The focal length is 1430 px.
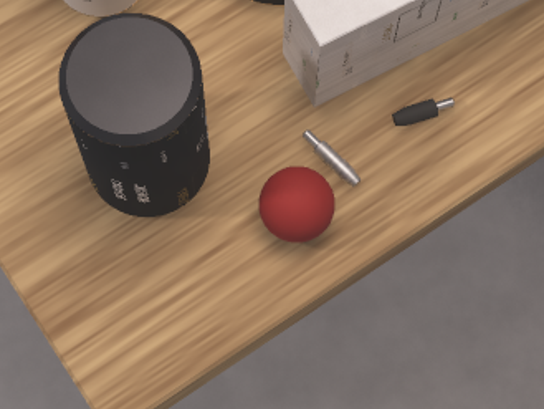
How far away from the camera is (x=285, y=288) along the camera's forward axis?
0.750m

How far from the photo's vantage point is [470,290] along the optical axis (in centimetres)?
163.8

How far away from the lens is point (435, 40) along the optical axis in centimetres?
78.0

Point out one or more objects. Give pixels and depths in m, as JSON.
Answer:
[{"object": "plug", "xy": [420, 111], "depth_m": 0.769}, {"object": "can", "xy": [138, 113], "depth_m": 0.648}]

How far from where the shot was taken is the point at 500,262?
1.648 m

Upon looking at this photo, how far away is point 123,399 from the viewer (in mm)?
732
